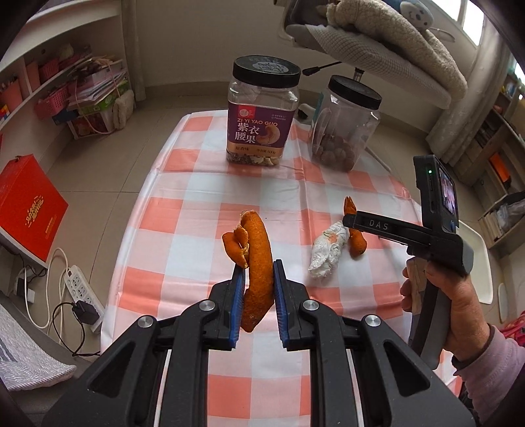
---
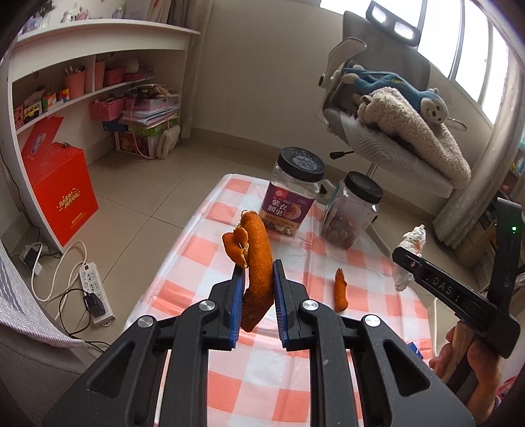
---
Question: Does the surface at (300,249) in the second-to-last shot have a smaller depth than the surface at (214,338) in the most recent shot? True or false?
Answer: false

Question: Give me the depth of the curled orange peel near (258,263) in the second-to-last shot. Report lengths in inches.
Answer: 4.3

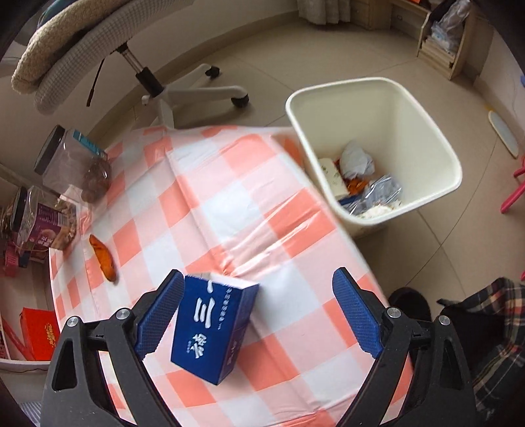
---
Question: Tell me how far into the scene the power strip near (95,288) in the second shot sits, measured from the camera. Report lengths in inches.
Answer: 16.9

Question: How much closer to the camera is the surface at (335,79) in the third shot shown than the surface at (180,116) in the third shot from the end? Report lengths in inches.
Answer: 10.5

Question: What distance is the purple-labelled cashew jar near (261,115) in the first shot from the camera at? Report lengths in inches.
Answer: 9.8

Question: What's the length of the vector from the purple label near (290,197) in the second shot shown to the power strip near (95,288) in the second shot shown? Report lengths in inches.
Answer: 23.8

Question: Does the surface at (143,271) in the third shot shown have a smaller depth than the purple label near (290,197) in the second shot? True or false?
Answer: true

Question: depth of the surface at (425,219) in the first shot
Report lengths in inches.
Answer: 5.6

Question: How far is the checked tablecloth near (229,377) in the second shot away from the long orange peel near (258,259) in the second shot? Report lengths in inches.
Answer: 9.2

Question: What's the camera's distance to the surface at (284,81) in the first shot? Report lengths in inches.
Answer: 8.2

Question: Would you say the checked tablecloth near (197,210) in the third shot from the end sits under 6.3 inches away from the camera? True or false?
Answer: false

